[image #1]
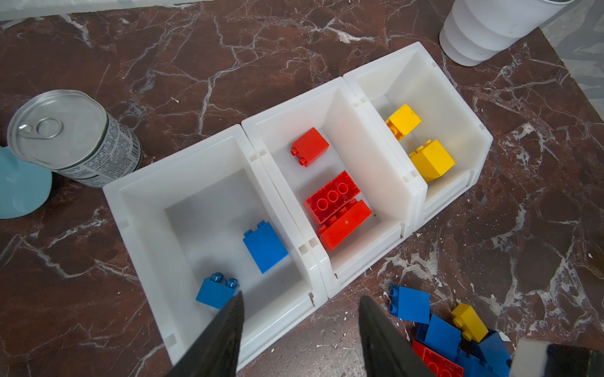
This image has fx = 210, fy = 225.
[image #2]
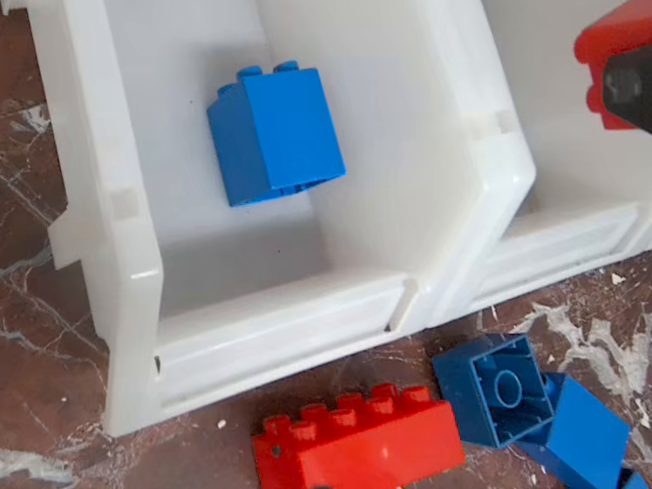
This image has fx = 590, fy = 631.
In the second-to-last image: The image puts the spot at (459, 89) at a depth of 36.1 centimeters.
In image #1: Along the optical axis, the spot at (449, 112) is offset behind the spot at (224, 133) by 6.5 centimeters.
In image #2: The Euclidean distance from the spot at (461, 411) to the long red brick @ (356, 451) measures 6.9 centimeters.
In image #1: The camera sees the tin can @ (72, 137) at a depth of 19.6 centimeters.
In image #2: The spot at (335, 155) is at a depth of 22.2 centimeters.
